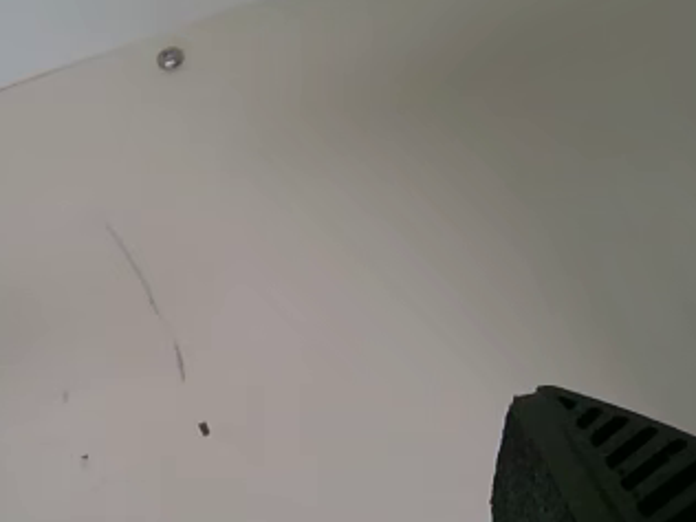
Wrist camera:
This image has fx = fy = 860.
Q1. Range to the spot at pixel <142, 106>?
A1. 46.9 centimetres

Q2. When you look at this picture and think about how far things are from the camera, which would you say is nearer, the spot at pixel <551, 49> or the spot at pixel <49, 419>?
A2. the spot at pixel <49, 419>

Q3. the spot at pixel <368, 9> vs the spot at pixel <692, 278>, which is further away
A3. the spot at pixel <368, 9>

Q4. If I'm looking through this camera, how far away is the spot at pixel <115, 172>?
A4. 45.3 centimetres

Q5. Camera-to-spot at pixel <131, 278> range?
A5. 42.7 centimetres

